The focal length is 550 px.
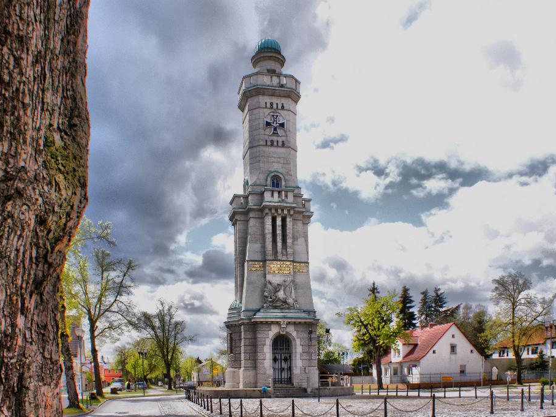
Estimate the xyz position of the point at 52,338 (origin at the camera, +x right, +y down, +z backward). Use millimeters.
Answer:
(-2316, 1342, -5672)

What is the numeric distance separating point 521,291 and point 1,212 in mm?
56182

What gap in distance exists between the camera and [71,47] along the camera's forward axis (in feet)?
20.1

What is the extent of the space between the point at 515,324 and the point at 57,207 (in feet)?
180

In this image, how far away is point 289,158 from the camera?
4840 cm

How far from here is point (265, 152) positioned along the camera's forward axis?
48.1 meters

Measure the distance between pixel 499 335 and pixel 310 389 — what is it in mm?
24633

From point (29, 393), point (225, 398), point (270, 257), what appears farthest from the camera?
point (270, 257)

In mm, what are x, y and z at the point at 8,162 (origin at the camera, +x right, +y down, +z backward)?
(-2620, -446, -5358)

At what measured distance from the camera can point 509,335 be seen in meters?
54.0

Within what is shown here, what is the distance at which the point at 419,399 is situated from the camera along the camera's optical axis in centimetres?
3294

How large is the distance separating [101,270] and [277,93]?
2137cm

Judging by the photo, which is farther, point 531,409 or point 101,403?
point 101,403

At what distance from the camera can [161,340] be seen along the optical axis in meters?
71.5

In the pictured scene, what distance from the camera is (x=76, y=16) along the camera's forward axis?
20.3 feet

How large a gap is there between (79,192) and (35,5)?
6.53 feet

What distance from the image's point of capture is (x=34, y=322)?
543 cm

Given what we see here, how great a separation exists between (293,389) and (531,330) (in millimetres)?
26503

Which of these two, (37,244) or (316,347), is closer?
(37,244)

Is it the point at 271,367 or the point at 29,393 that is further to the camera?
the point at 271,367

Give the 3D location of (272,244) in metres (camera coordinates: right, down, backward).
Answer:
(-0.43, 2.96, -45.82)

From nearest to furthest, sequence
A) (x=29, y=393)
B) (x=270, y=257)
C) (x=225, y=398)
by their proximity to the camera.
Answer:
(x=29, y=393) → (x=225, y=398) → (x=270, y=257)

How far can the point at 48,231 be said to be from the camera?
550cm
